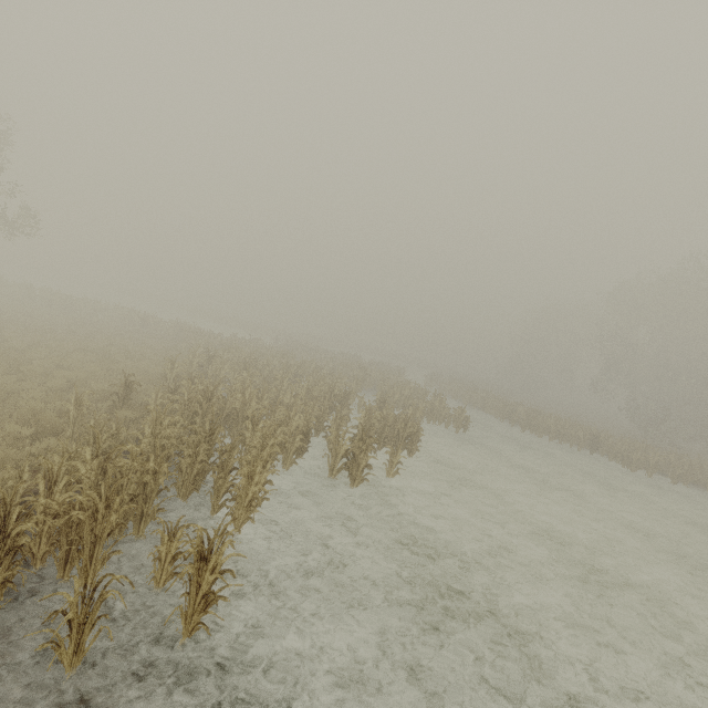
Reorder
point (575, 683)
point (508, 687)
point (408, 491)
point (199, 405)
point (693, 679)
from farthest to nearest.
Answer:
1. point (408, 491)
2. point (199, 405)
3. point (693, 679)
4. point (575, 683)
5. point (508, 687)

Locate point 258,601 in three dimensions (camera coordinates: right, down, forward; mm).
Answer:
(-1636, 4226, 6051)

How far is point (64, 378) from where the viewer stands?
13125mm

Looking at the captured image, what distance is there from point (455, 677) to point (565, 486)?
1401 centimetres

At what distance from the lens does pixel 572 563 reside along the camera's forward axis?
10039mm

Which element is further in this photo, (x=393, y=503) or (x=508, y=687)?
(x=393, y=503)

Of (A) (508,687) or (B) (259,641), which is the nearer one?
(B) (259,641)

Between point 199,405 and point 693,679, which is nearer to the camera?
point 693,679

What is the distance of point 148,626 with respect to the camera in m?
5.10

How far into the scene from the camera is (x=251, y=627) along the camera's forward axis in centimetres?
552

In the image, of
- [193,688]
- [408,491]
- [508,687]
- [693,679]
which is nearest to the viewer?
[193,688]

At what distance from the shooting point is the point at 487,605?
24.5ft

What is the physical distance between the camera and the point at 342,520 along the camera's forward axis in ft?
30.2

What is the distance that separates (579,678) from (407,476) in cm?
743

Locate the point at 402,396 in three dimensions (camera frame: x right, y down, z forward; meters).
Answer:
(3.24, 2.87, 23.83)

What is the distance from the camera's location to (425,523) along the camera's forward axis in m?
10.2

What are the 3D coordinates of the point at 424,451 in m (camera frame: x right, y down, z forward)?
(3.31, 4.62, 16.70)

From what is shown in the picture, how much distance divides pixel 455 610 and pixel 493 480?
899 cm

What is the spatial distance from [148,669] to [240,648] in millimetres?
1179

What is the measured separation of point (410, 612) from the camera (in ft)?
22.1

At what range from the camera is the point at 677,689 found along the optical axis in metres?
6.51
